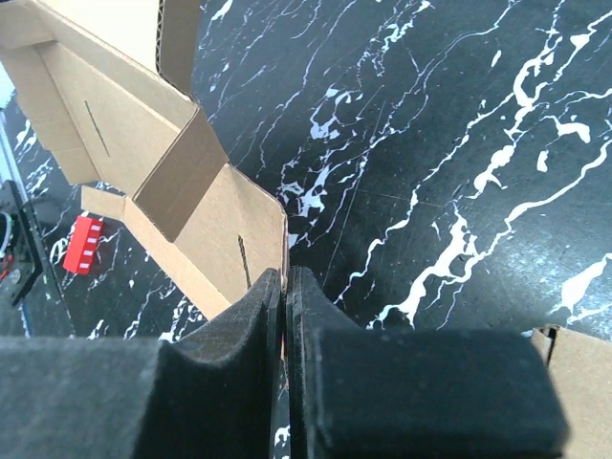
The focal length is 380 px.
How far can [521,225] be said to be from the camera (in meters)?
0.193

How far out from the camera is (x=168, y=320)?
31.6 centimetres

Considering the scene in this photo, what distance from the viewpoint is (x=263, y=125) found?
0.303m

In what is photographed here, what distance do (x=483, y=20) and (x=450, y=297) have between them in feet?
0.549

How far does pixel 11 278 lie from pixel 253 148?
1.285ft

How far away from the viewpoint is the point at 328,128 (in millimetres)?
269

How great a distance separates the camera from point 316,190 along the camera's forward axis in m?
0.263

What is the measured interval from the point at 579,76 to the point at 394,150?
0.332ft

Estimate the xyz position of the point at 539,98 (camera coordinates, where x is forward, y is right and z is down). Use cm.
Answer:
(20.0, 12.5, -7.2)

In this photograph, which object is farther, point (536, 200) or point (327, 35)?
point (327, 35)

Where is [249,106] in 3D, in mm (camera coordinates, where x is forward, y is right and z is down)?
(316, -49, -106)

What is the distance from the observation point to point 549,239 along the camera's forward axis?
18.5 cm

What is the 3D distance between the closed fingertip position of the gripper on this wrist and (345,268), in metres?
0.096

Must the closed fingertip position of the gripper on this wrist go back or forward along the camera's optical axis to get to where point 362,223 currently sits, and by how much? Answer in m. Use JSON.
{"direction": "forward", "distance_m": 0.090}

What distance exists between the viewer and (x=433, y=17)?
0.243m

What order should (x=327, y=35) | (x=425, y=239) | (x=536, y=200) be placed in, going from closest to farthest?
(x=536, y=200) < (x=425, y=239) < (x=327, y=35)

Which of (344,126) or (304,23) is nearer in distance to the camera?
(344,126)

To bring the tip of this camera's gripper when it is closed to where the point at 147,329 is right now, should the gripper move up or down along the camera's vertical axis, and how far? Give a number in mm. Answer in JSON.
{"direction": "down", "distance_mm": 67}

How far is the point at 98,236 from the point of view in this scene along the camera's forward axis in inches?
15.55

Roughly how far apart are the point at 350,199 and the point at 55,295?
374 mm

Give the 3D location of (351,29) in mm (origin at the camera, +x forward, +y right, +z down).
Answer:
(276, 33, -151)

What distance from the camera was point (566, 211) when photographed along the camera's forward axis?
18.3 cm

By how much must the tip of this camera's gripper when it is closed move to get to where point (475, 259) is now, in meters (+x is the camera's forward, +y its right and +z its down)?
(0.051, 0.099, -0.003)

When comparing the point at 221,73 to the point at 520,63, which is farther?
the point at 221,73

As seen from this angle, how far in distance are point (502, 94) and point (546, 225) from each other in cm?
7.9

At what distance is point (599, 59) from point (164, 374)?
0.245 meters

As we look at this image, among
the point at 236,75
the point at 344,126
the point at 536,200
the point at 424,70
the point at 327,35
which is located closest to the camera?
the point at 536,200
